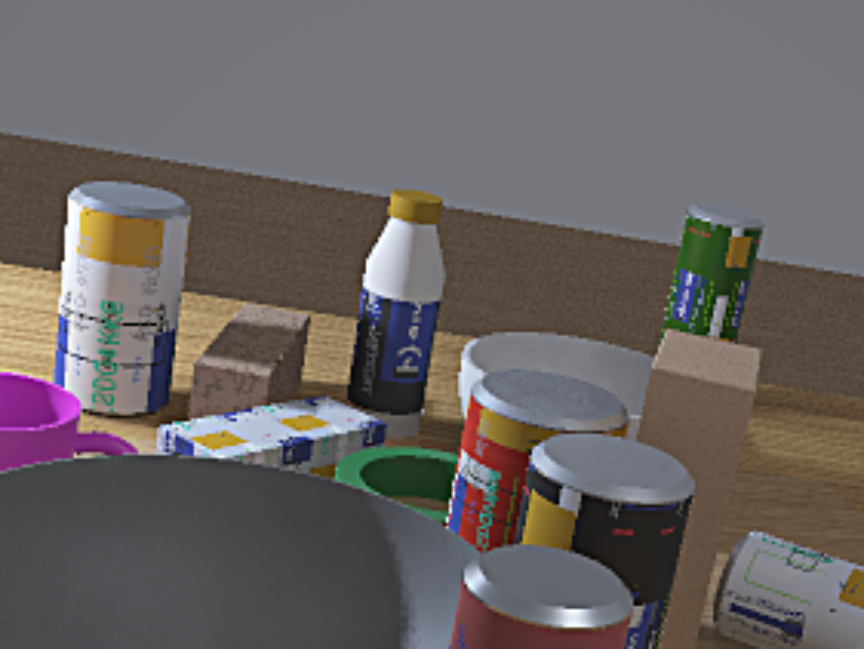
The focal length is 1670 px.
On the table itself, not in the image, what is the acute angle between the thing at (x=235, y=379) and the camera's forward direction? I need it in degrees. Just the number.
3
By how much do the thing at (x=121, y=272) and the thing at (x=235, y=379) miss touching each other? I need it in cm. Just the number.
2.1
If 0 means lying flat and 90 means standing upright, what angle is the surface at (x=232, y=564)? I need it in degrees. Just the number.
57
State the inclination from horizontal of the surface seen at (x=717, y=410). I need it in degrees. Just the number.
90
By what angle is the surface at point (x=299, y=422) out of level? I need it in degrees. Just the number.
0
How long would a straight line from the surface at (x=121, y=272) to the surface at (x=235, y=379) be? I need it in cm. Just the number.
8.5
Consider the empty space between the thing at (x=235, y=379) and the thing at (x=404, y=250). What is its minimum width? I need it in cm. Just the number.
3.4
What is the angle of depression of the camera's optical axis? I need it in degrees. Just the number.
16
